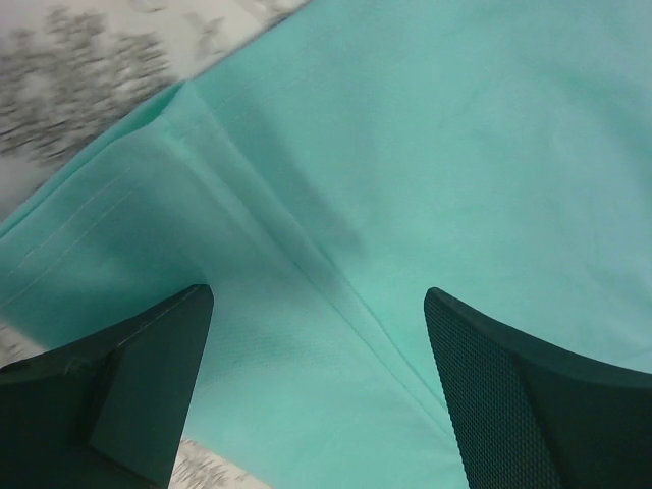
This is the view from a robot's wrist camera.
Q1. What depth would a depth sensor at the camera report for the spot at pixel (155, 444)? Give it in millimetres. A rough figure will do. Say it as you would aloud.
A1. one hundred two millimetres

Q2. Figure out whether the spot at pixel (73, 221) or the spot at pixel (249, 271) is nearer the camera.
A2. the spot at pixel (73, 221)

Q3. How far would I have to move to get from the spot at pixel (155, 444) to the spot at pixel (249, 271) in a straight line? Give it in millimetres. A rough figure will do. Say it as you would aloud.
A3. sixty-nine millimetres

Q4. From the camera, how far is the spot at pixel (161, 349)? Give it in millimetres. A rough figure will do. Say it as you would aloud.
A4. one hundred six millimetres

